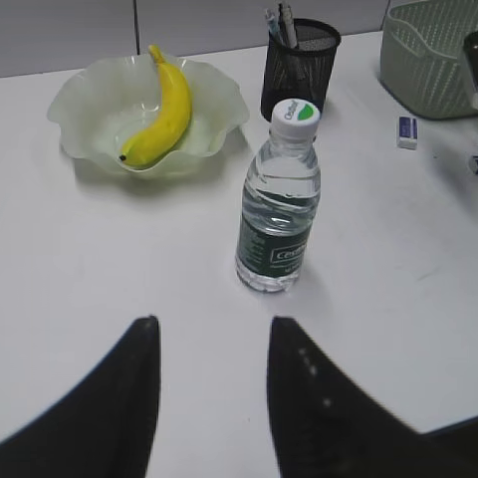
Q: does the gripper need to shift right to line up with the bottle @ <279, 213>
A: Yes.
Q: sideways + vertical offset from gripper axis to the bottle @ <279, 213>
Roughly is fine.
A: Right by 5 centimeters; down by 5 centimeters.
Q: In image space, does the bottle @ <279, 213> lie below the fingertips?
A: No.
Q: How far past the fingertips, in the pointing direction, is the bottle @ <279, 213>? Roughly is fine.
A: Approx. 24 centimeters.
